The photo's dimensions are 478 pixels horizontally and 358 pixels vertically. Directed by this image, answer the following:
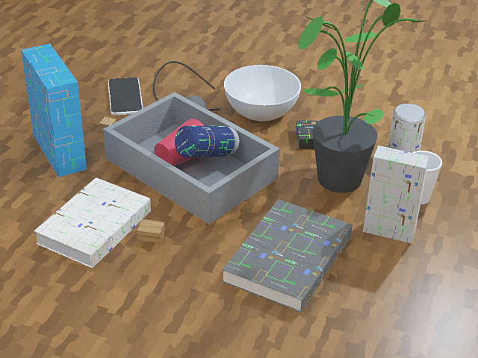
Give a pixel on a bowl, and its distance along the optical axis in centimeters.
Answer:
(262, 92), 202.5 centimeters

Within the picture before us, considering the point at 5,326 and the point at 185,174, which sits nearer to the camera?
the point at 5,326

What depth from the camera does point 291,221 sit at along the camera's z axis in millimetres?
1642

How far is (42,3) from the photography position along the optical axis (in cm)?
239.3

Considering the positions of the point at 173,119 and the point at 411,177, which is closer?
the point at 411,177

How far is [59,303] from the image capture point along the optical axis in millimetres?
1501

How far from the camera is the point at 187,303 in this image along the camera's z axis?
1.509 metres

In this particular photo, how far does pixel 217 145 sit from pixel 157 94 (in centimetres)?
36.7

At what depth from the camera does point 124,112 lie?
196.2 cm

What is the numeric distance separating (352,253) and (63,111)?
24.14 inches

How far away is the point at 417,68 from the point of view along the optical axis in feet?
7.076

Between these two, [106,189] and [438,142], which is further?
[438,142]

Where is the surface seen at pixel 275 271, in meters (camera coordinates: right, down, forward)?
(0.064, 0.160, 1.534)

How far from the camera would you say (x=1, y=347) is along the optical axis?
1.420m

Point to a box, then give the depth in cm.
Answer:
(395,193), 159.0 cm

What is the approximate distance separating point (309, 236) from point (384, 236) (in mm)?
151

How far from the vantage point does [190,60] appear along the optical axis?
2.167 meters

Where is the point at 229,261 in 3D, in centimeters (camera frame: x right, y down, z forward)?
(-1.6, 14.5, 155.1)

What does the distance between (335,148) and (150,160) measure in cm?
35.9
